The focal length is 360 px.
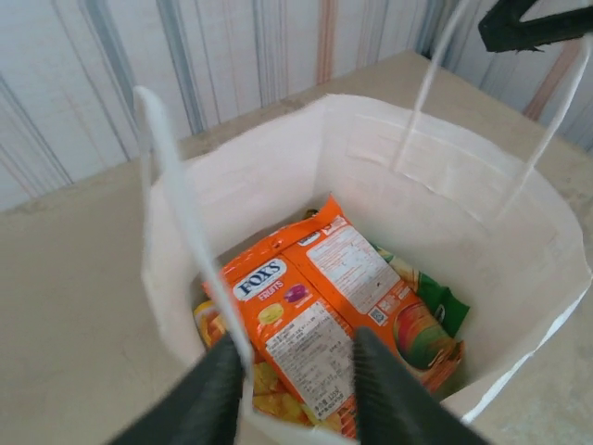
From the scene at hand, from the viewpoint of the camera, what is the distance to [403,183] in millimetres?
266

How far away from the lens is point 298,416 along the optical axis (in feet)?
0.772

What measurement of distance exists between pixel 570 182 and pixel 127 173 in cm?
68.4

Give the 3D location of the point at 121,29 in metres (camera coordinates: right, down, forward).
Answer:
(-0.213, -0.238, 0.447)

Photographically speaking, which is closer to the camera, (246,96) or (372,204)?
(372,204)

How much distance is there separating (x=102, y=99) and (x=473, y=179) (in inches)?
18.76

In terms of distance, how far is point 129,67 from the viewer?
0.482 m

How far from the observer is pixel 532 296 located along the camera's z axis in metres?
0.215

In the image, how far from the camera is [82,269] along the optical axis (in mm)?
454

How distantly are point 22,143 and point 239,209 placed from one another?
0.384m

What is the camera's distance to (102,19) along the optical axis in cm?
42.9

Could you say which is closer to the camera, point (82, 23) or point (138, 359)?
point (138, 359)

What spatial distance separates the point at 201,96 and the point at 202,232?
39.6 cm

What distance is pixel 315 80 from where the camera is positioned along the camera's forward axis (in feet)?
2.277

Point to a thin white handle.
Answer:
(185,222)

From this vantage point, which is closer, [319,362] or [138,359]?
[319,362]

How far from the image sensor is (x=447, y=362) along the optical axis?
0.892ft

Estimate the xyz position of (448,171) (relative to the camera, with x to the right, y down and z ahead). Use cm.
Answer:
(10.3, -3.2, 23.7)

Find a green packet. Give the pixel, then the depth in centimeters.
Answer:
(440,306), 29.0 centimeters
